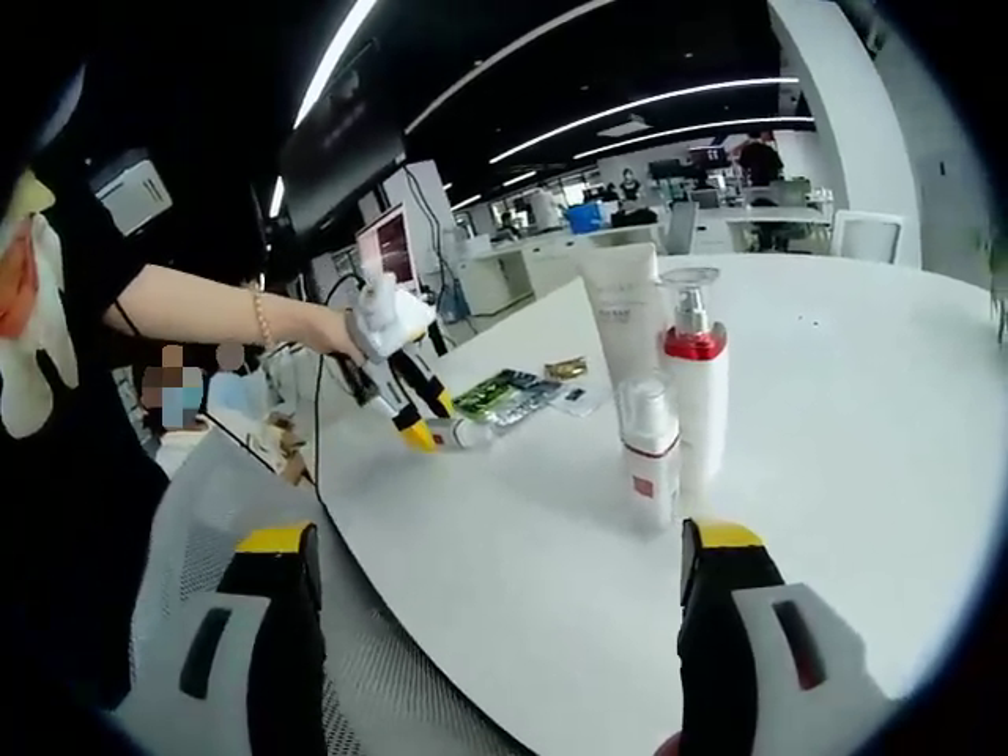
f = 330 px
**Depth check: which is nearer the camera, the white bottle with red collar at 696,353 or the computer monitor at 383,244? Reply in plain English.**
The nearer to the camera, of the white bottle with red collar at 696,353 and the computer monitor at 383,244, is the white bottle with red collar.

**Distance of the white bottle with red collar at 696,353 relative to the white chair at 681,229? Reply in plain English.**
The segment joining the white chair at 681,229 and the white bottle with red collar at 696,353 has a length of 84.0 in.

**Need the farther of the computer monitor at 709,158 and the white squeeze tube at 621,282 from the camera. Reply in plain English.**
Looking at the computer monitor at 709,158 and the white squeeze tube at 621,282, the one further back is the computer monitor.

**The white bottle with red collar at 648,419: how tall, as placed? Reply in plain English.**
As it sits, the white bottle with red collar at 648,419 is 4.8 in tall.

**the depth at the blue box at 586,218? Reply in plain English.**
In camera coordinates, the blue box at 586,218 has a depth of 103.5 in.

